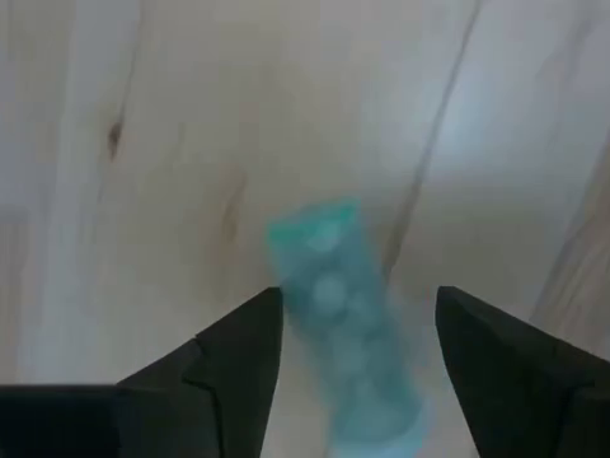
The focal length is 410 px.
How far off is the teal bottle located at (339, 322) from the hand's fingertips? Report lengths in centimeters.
roughly 1.0 cm

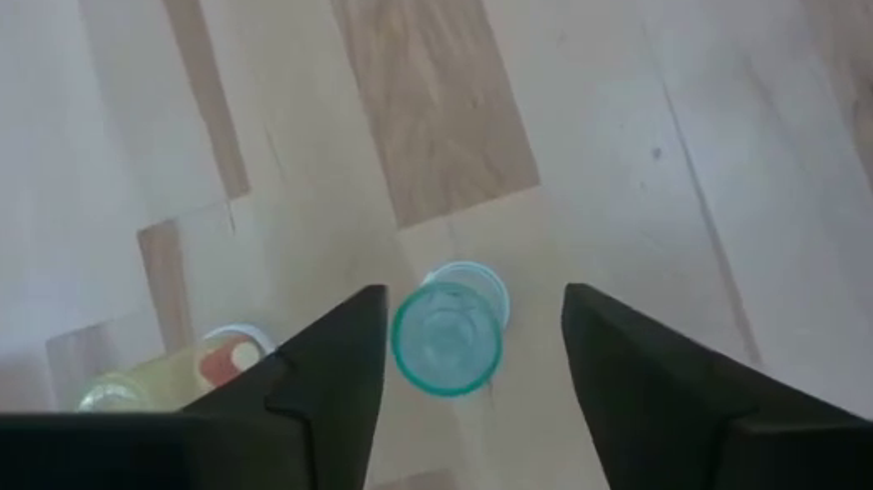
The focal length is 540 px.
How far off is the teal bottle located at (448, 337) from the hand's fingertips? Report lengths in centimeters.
roughly 0.9 cm

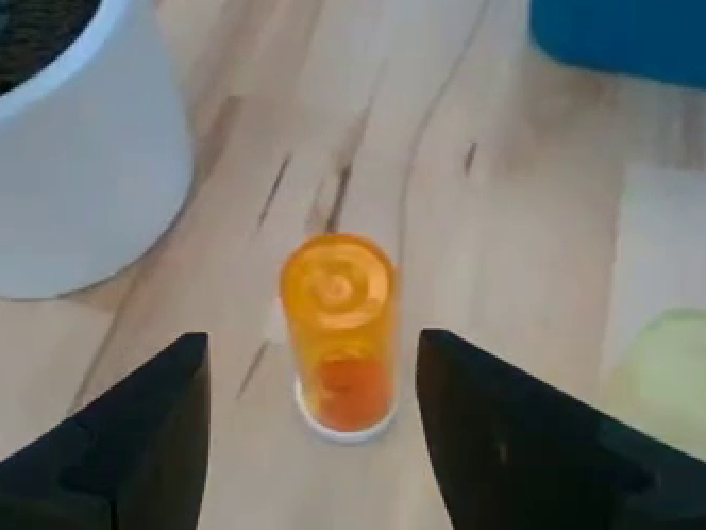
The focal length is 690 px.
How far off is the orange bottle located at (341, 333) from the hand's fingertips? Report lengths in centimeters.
roughly 2.5 cm

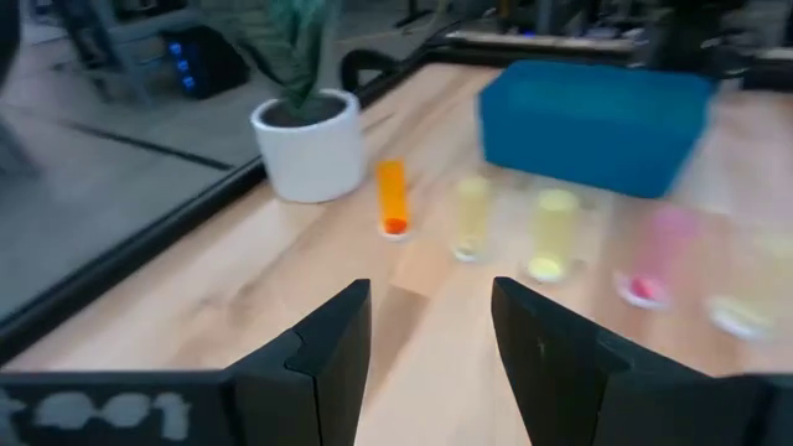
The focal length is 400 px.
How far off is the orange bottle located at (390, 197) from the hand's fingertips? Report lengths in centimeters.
roughly 21.2 cm

